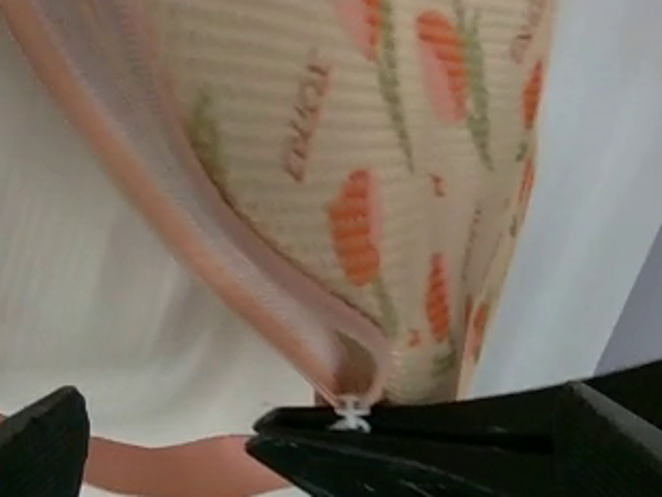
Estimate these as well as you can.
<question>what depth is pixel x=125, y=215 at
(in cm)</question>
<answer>21 centimeters.</answer>
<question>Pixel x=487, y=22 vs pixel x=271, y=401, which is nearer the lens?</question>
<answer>Pixel x=487, y=22.</answer>
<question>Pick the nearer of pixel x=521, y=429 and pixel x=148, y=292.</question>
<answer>Pixel x=521, y=429.</answer>
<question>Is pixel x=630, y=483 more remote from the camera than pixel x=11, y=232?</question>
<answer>No.</answer>
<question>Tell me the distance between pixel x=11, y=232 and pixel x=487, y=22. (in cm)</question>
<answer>12 centimeters.</answer>
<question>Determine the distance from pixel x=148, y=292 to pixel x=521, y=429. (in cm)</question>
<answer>10 centimeters.</answer>
